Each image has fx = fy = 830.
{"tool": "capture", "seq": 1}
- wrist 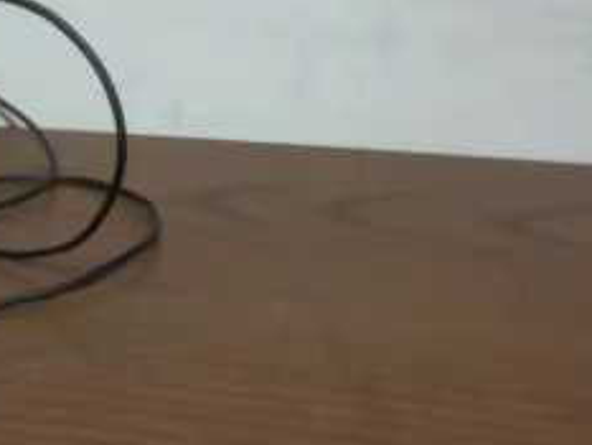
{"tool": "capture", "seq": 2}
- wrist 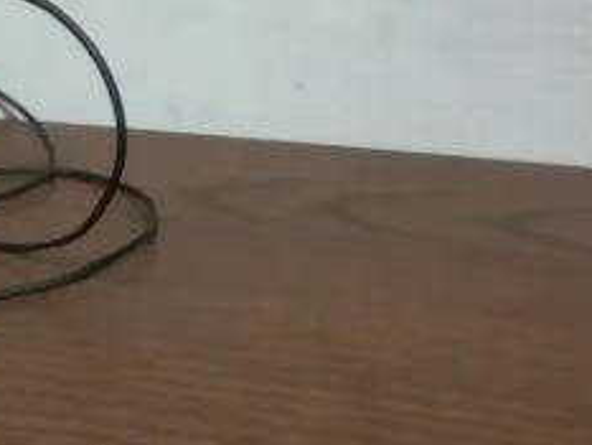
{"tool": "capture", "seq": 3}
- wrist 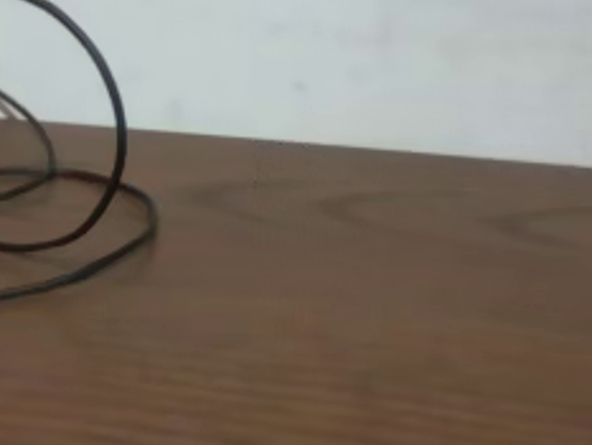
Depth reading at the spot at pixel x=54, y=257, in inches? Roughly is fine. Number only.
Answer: 18
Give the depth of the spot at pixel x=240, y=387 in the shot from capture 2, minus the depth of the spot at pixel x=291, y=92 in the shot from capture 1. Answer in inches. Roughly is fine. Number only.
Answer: -9
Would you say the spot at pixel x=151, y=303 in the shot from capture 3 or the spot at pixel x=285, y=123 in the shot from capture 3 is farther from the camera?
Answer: spot at pixel x=285, y=123 in the shot from capture 3
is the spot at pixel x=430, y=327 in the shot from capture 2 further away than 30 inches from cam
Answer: No
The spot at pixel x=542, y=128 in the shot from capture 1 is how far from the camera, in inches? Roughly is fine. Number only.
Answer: 24
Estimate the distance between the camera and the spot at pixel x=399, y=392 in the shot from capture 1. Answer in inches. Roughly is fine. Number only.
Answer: 15
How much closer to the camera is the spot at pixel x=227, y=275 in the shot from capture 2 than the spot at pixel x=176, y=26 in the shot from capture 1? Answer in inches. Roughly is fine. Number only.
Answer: 5
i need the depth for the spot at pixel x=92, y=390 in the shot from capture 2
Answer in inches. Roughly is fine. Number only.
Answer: 14
